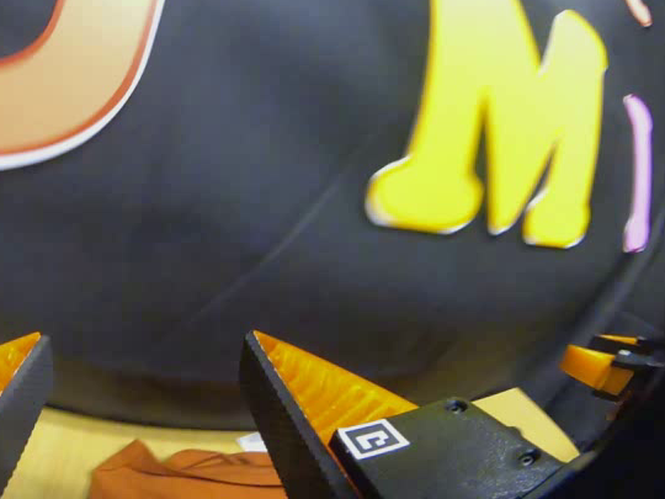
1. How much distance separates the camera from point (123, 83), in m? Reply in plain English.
Seen from the camera, point (123, 83) lies at a depth of 0.184m.
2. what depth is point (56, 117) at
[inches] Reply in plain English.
Along the camera's viewing axis, point (56, 117) is 6.7in out.
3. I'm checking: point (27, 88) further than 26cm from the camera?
No
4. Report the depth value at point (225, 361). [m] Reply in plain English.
Looking through the camera, point (225, 361) is about 0.282m away.
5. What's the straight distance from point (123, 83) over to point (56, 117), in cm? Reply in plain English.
The straight-line distance between point (123, 83) and point (56, 117) is 4.8cm.
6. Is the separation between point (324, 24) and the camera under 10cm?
No
